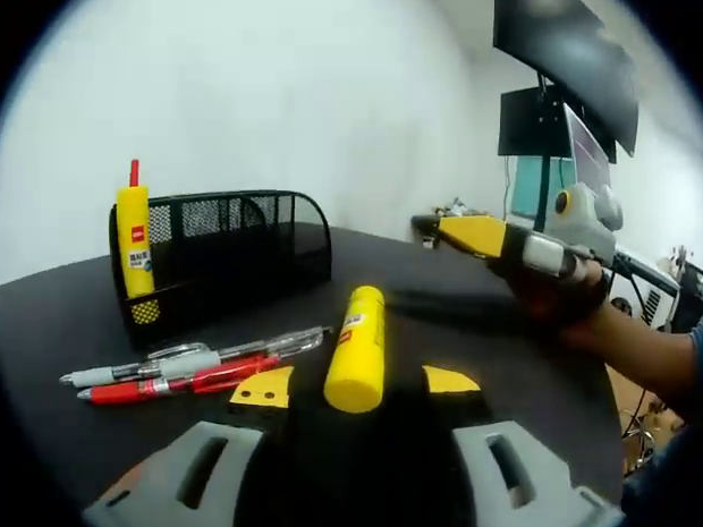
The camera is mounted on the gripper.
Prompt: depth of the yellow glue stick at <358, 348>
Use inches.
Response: 4.8 inches

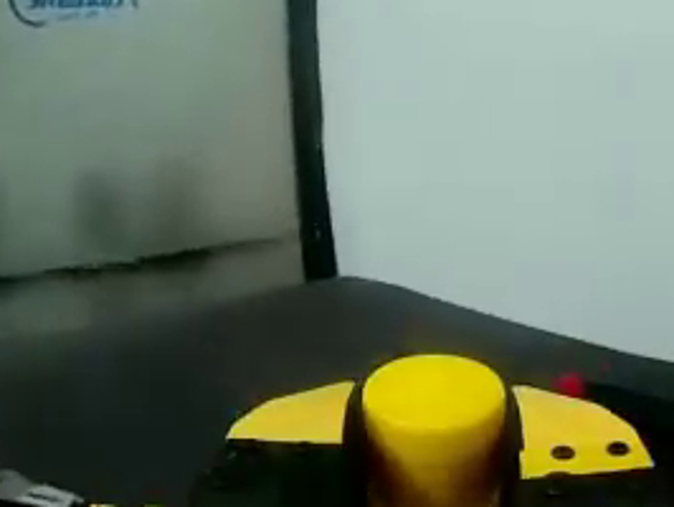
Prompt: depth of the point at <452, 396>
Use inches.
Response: 4.2 inches

